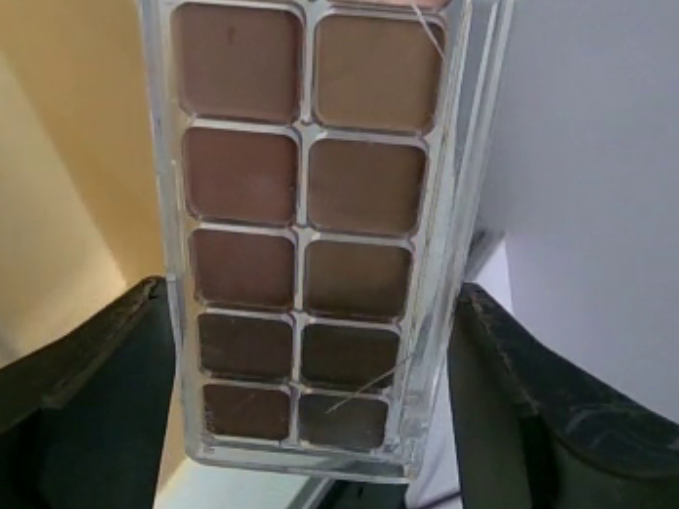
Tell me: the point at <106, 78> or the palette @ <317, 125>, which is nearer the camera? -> the palette @ <317, 125>
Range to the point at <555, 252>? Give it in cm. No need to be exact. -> approximately 59 centimetres
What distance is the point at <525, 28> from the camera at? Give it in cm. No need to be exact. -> approximately 49 centimetres
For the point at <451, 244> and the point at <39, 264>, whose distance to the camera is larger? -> the point at <39, 264>
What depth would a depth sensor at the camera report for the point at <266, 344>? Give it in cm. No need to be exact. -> approximately 14 centimetres
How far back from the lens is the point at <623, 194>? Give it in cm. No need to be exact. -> approximately 53 centimetres
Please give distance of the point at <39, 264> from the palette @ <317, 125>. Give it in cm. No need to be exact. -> approximately 17 centimetres
